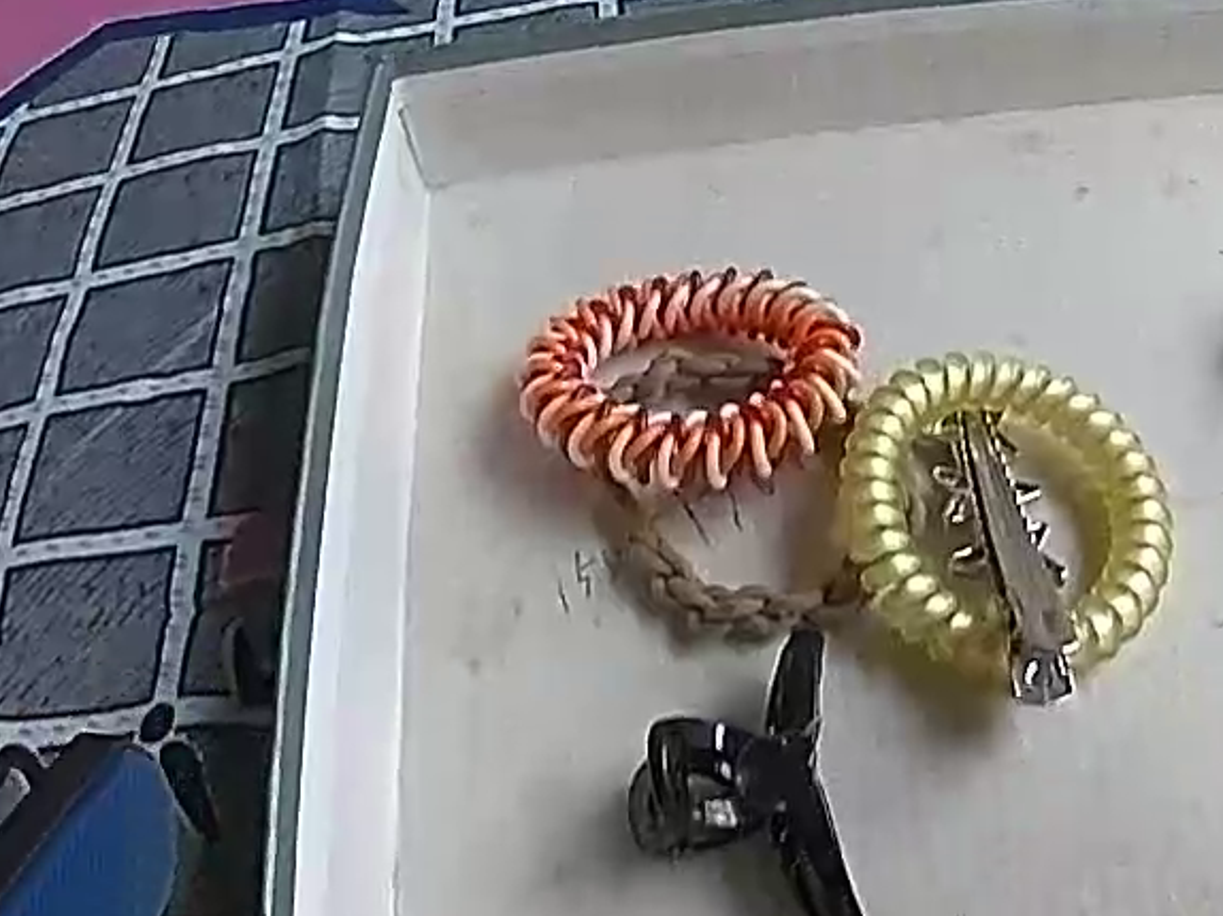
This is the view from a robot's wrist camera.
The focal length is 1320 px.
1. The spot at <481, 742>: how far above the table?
about 0 mm
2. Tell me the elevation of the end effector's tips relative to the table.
about 57 mm
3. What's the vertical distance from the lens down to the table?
about 176 mm
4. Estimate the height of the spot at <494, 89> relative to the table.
about 24 mm
